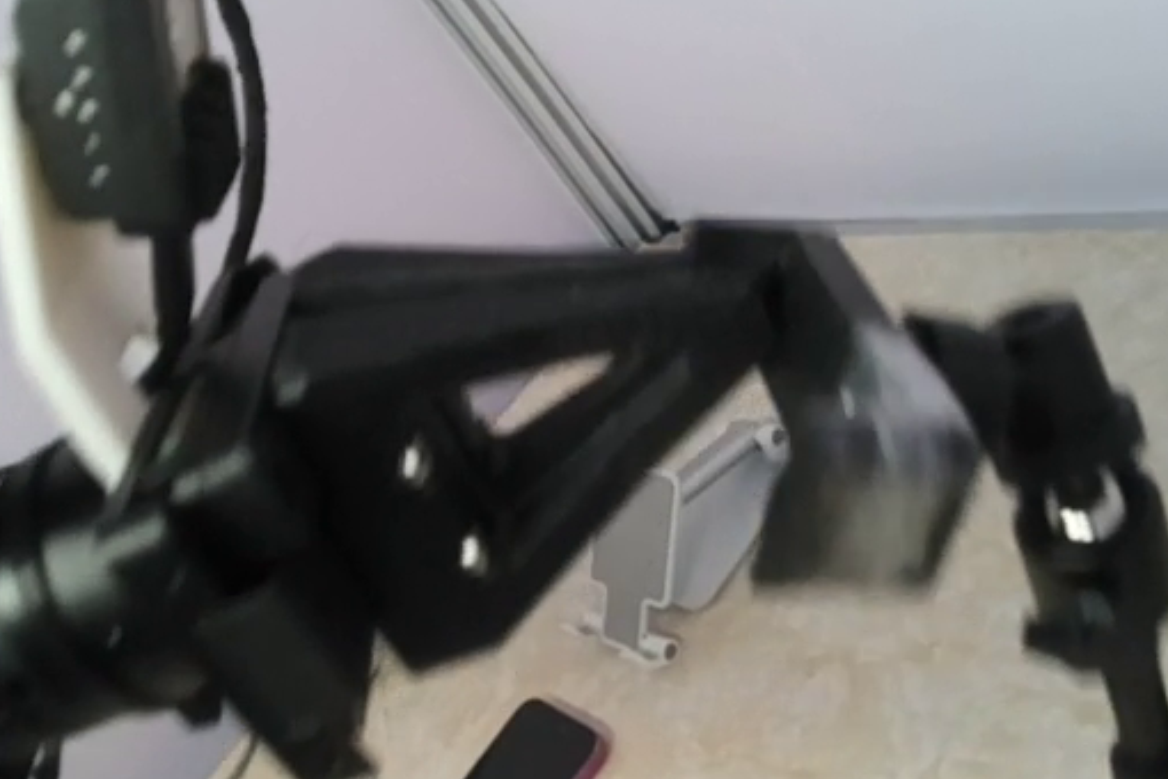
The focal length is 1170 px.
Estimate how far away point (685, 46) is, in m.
0.76
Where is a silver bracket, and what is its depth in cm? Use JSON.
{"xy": [669, 551], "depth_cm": 56.7}
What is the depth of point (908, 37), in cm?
61.9
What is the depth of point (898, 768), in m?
0.45
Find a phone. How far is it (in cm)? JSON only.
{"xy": [541, 759], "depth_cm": 57.0}
